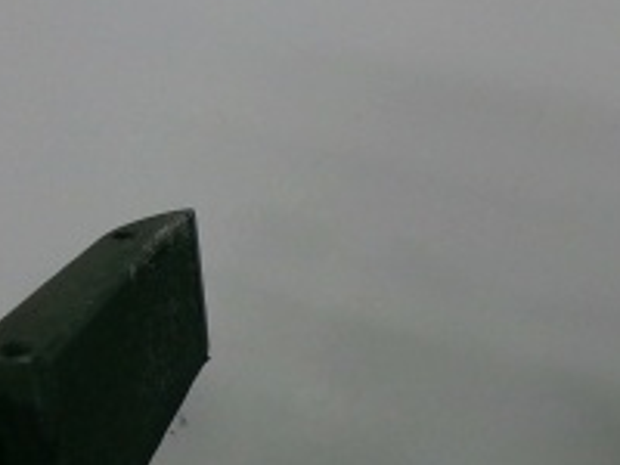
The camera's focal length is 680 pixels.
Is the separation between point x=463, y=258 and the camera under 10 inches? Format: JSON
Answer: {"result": true}
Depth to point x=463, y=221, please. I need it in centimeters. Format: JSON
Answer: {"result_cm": 13.7}
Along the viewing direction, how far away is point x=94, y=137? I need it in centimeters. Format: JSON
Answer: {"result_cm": 15.7}
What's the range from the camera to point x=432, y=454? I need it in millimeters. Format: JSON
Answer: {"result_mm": 114}
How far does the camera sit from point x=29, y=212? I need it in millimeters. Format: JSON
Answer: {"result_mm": 148}
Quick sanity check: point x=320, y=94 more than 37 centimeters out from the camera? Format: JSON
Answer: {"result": false}
